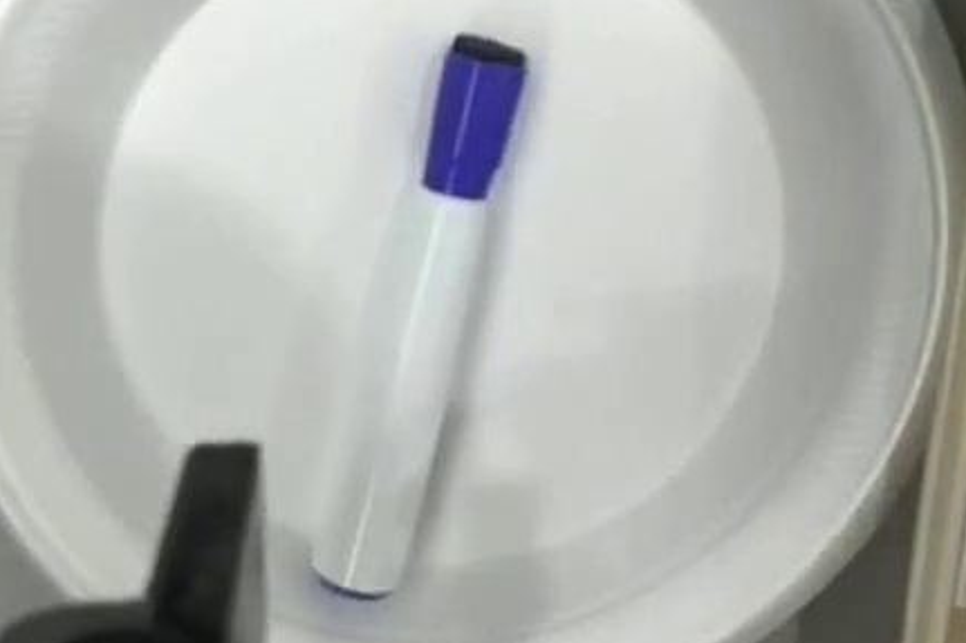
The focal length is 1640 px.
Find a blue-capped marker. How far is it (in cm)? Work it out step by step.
Location: (429, 263)
Edge pixels: (354, 594), (482, 39)
Size in the image = √((482 - 354)² + (594 - 39)²) = 570 px
True size ≈ 13.3 cm
Distance from the camera = focal length · true size / size in the image = 1640 · 13.3 / 570 = 38.3 cm
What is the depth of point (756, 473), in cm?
38.0
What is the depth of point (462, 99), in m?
0.343
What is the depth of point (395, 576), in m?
0.385
